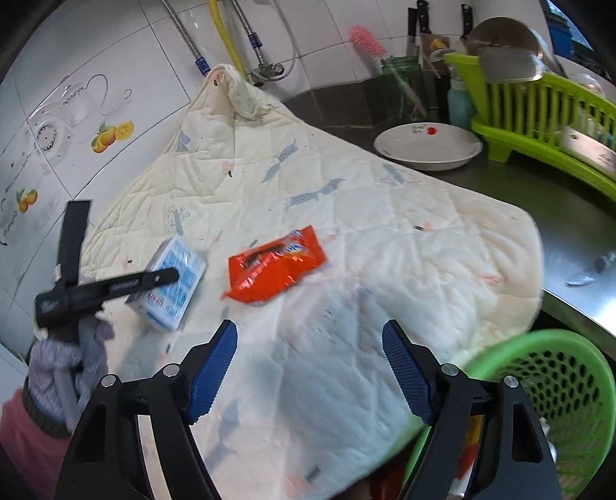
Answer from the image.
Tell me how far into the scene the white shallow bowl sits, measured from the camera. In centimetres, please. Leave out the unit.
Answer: 34.8
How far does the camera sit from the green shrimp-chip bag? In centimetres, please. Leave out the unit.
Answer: no green shrimp-chip bag in this image
